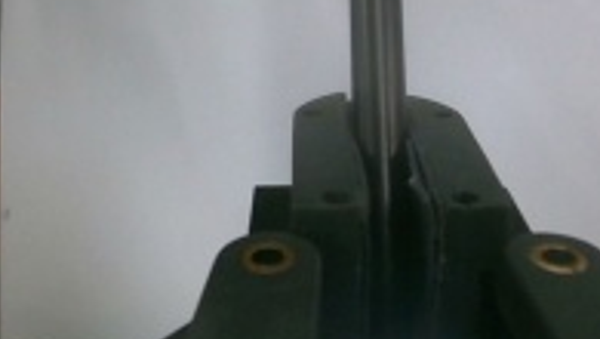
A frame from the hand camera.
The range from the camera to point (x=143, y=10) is 246 mm.
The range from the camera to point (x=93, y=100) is 228 mm.
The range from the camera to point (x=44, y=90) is 235 mm.
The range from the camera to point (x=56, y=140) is 223 mm.
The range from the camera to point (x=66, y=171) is 216 mm.
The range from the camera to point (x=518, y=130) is 188 mm.
